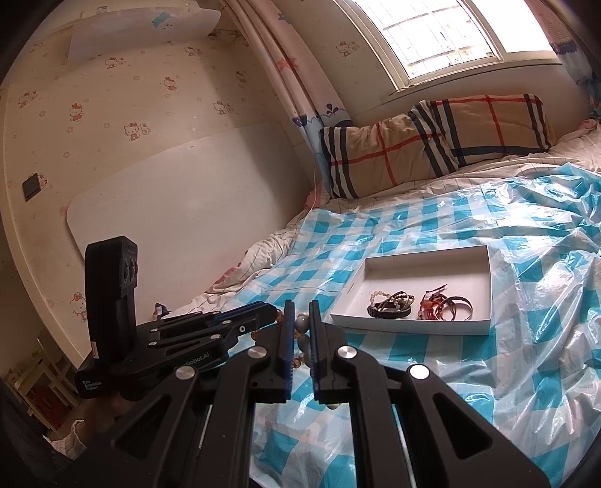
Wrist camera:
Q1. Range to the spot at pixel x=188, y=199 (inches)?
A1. 35.8 inches.

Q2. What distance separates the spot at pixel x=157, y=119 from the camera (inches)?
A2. 31.5 inches.

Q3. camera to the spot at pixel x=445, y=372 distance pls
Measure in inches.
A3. 9.3 inches.

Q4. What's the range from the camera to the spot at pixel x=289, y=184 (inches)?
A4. 53.8 inches.

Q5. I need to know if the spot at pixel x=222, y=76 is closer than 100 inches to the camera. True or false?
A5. True.

